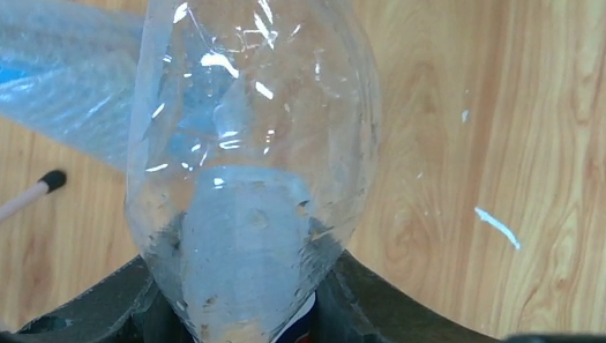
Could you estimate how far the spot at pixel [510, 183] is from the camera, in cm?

approximately 31.2 cm

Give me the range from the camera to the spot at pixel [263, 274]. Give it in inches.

approximately 3.3 in

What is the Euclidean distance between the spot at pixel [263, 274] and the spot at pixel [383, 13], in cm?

approximately 30.4 cm

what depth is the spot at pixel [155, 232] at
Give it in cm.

approximately 8.3 cm

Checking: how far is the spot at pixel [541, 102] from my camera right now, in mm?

approximately 307 mm

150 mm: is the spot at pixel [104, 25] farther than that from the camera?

yep

